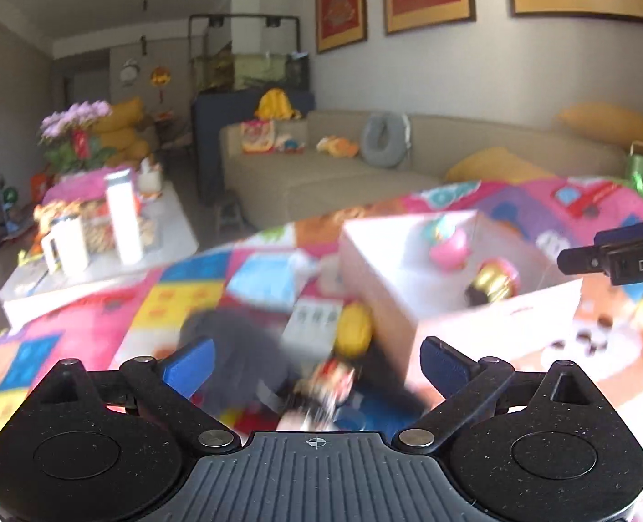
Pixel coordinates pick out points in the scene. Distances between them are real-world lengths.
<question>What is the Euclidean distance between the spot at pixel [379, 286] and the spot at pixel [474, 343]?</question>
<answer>9.3 cm</answer>
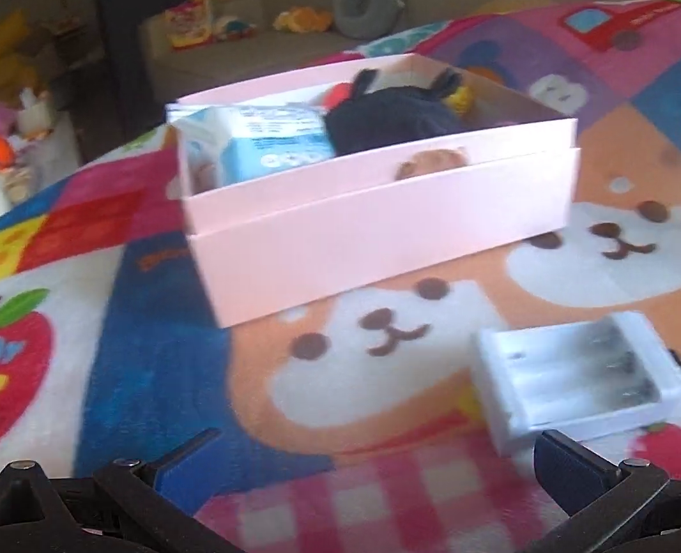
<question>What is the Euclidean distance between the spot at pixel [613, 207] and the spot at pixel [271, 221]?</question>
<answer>21.6 cm</answer>
